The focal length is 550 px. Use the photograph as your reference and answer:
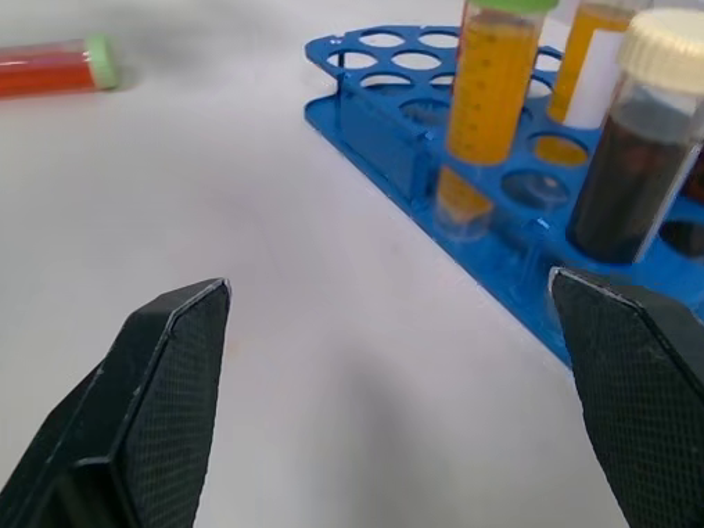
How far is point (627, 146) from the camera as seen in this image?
0.176 meters

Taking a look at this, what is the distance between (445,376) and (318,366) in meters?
0.046

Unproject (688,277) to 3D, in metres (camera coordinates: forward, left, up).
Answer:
(0.199, -0.121, -0.005)

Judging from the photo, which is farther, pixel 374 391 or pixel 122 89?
pixel 122 89

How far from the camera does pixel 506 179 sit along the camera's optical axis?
0.233 meters

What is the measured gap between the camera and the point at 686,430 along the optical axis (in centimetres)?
6.5

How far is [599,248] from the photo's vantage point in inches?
7.87

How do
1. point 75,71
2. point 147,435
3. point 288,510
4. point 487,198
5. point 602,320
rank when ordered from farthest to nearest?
1. point 75,71
2. point 487,198
3. point 288,510
4. point 602,320
5. point 147,435

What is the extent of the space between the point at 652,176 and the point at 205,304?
153 mm

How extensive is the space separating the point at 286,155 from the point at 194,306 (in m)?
0.237

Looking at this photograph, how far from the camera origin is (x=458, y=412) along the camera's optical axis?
0.188m

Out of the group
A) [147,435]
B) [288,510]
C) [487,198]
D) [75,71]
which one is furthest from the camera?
[75,71]

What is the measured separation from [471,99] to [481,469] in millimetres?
143

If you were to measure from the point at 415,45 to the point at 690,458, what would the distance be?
11.79 inches

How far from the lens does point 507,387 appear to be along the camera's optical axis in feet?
0.649

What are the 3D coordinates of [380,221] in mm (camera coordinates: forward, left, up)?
(270, -14, 21)

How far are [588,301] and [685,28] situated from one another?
0.379 feet

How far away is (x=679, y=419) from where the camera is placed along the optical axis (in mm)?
66

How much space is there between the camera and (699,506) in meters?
0.063

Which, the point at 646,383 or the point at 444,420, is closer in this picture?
the point at 646,383

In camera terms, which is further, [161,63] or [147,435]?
[161,63]

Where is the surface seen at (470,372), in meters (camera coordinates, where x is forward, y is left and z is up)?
(0.203, -0.043, -0.040)

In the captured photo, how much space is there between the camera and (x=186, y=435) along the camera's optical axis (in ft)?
0.245
